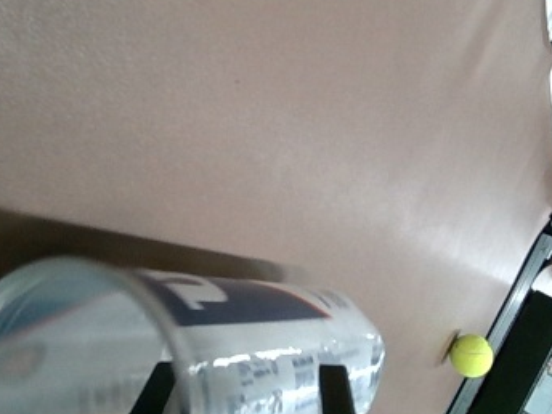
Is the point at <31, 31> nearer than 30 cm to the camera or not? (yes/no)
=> Yes
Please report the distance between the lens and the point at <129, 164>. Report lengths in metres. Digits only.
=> 0.202
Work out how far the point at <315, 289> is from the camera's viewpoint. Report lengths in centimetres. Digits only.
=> 26.1
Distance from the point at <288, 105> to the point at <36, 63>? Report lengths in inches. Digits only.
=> 5.0
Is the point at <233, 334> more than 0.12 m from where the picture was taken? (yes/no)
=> Yes
